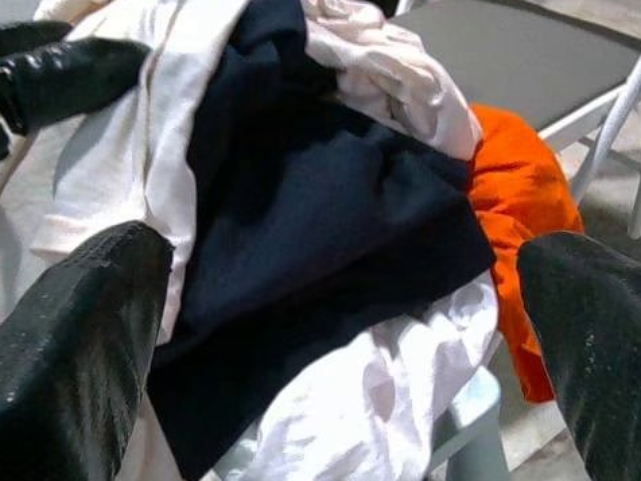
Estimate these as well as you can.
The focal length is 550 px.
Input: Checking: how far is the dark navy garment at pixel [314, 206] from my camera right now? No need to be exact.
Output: About 243 mm.
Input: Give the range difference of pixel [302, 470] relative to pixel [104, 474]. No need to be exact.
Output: About 155 mm.
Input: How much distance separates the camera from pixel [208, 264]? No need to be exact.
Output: About 239 mm.
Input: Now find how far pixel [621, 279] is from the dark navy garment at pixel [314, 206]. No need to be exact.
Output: About 177 mm.
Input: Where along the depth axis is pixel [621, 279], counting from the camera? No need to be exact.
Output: About 73 mm.
